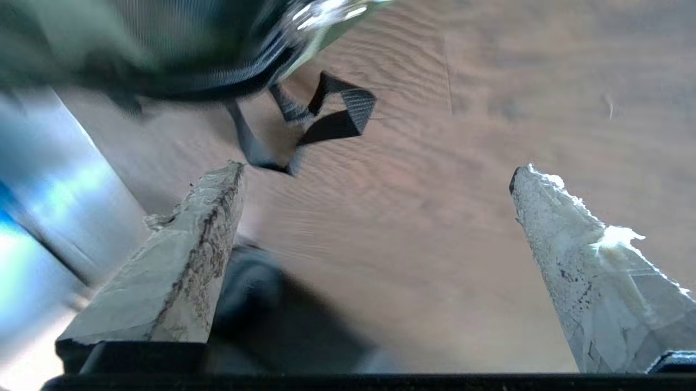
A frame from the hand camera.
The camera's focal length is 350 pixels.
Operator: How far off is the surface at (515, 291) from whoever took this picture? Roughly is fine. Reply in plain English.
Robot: Around 36 cm.
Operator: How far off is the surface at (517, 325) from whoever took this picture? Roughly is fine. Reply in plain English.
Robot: Around 39 cm.
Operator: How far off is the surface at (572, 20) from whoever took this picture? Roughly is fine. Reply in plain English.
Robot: Around 21 cm.
